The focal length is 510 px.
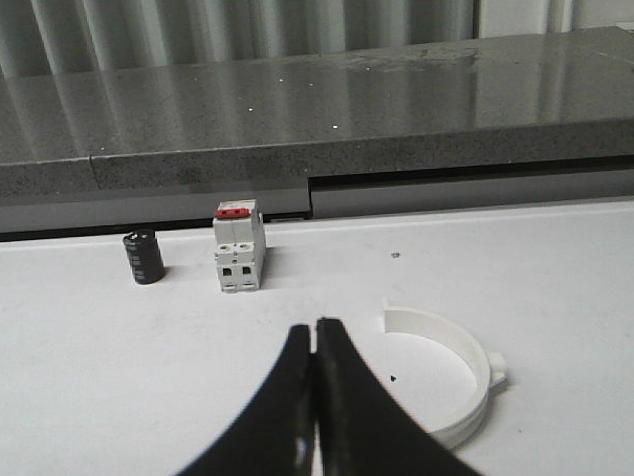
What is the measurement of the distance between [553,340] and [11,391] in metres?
0.401

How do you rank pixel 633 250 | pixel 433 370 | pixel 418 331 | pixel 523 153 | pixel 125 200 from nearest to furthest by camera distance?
1. pixel 433 370
2. pixel 418 331
3. pixel 633 250
4. pixel 523 153
5. pixel 125 200

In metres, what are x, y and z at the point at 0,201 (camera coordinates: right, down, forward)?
(-0.356, -0.041, 0.580)

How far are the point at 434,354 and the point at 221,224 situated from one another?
8.26 inches

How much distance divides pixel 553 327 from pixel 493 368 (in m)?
0.084

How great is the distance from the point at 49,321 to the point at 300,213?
0.277m

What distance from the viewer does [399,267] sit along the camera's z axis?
0.488 meters

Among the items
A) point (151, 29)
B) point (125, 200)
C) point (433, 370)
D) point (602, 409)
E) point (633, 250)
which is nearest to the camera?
point (602, 409)

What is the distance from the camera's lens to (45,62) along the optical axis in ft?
3.399

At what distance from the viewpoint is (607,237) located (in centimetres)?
50.5

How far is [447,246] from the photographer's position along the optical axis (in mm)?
515

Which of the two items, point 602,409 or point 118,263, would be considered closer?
point 602,409

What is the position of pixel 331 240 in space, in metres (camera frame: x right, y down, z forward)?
(0.016, 0.003, 0.546)

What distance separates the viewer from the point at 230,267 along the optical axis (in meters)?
0.461

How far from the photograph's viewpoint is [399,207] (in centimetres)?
59.1

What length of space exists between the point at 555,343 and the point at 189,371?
26.9cm

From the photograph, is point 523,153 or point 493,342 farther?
point 523,153

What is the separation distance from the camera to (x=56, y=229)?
1.978ft

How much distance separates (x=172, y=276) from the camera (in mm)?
509

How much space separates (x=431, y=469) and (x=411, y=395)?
301 millimetres

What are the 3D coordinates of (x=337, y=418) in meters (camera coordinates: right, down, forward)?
(0.003, 0.027, 0.079)

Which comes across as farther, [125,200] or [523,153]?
[125,200]

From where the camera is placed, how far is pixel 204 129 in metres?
0.605
